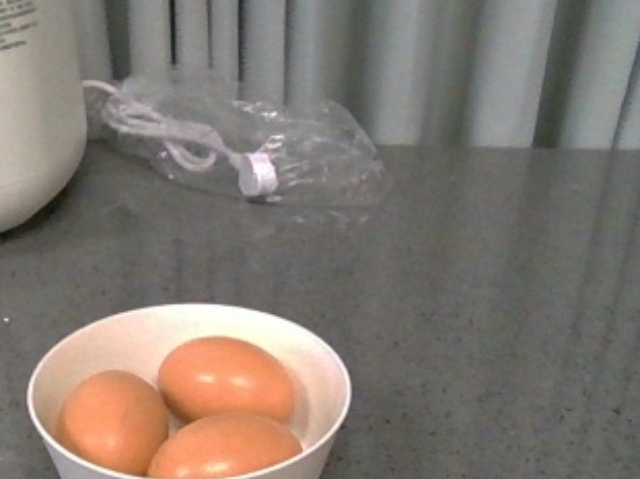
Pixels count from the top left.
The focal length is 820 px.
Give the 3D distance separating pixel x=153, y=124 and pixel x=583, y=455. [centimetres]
44.1 cm.
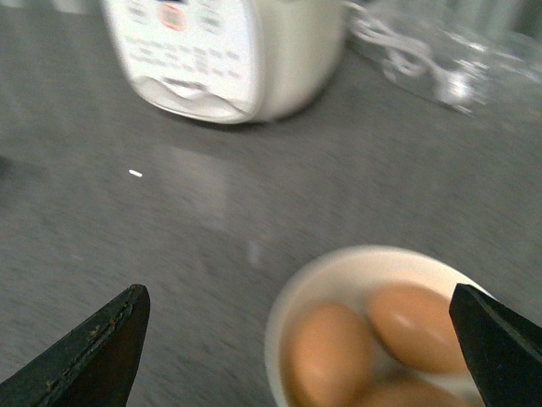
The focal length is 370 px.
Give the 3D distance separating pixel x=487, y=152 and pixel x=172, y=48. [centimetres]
30.6 cm.
